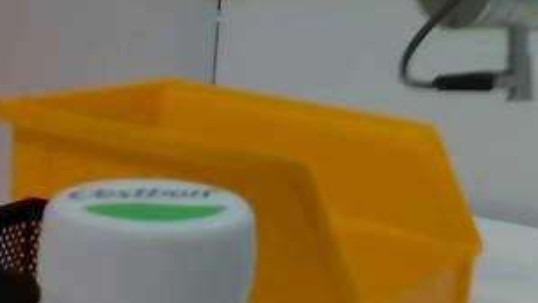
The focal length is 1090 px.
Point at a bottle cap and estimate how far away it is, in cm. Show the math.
Pixel: (146, 269)
Endpoints: (38, 263), (251, 277)
Size in pixels = √((251 - 38)² + (277 - 263)²) = 213 px
Physical size ≈ 3.1 cm
Depth = focal length × physical size / size in pixels = 1090 × 3.1 / 213 = 15.9 cm
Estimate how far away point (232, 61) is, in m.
0.94
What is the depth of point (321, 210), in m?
0.47
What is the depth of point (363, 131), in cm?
59.5
